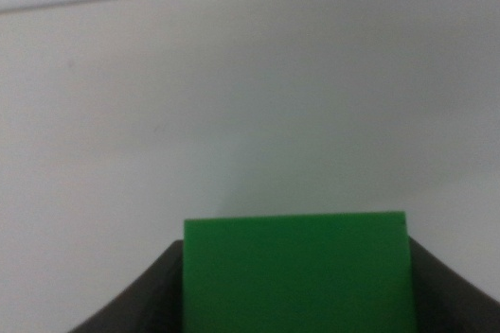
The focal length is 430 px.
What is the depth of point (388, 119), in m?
0.17
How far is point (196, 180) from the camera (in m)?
0.16
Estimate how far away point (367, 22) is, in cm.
17.8
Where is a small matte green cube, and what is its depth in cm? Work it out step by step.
Position in the image: (307, 272)
Opposite edges: (184, 272), (410, 272)
Apparent size = 410 - 184 = 226 px
Real size ≈ 5.2 cm
Distance from the camera = focal length · real size / apparent size = 430 · 5.2 / 226 = 9.9 cm
